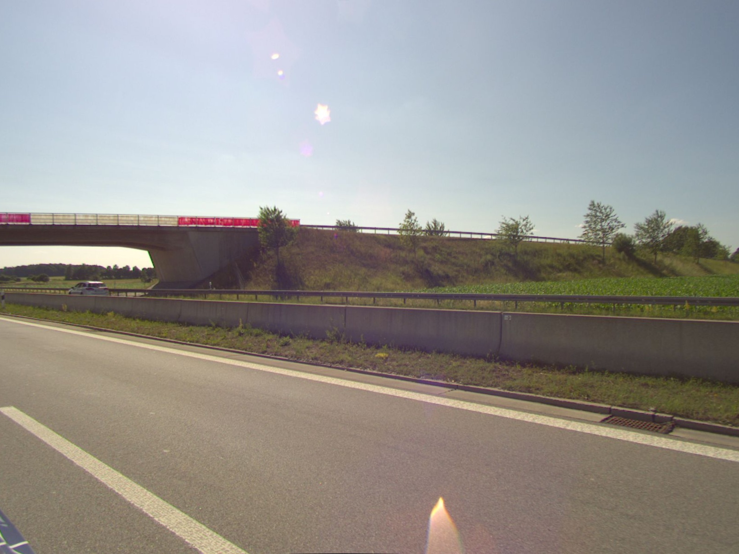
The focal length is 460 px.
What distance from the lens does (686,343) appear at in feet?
20.7

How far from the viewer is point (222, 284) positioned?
4591cm

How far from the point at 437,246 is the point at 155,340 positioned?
51.4 m

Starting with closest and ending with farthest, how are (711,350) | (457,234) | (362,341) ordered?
(711,350) < (362,341) < (457,234)

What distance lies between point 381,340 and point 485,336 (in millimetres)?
2170

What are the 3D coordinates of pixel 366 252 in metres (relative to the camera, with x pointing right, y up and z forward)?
(-0.43, 2.74, 54.01)

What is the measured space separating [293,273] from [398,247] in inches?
691

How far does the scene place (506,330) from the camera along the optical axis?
7824 millimetres

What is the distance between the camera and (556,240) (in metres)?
77.9

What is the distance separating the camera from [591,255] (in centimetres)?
7500

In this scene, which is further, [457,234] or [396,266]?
[457,234]

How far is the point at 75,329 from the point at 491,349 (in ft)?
46.3

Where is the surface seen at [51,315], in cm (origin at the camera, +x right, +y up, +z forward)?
(-1422, -167, 1990)

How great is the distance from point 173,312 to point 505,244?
2190 inches

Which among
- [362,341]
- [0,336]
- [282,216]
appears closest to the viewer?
[362,341]

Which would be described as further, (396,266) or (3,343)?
(396,266)

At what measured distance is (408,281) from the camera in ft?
167

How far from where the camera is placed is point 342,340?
9.75m

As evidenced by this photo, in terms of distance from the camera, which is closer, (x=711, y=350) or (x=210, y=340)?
(x=711, y=350)

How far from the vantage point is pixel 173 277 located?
2143 inches

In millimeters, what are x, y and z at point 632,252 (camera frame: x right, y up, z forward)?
(45348, 4139, 82184)

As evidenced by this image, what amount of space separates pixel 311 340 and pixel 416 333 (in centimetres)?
259

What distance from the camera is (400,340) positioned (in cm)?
898
